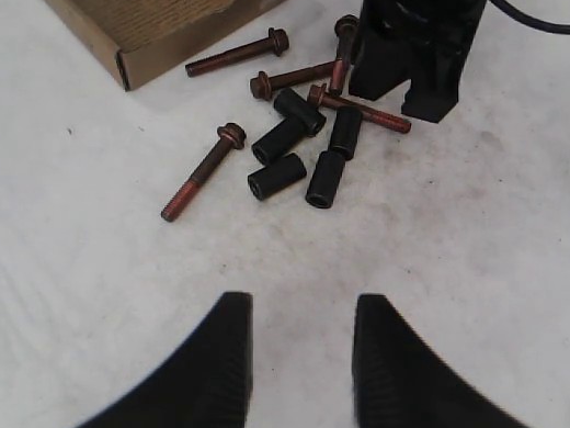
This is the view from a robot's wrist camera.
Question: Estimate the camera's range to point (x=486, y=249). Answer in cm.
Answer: It's about 34.2 centimeters away.

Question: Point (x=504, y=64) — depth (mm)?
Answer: Point (x=504, y=64) sits about 402 millimeters away.

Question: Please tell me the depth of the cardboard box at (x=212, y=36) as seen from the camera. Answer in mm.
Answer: 370 millimeters or so.

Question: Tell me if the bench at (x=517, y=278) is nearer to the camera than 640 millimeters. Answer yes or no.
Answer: yes

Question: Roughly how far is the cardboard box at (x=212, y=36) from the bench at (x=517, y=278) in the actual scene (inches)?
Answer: Roughly 10.1 inches in a straight line.

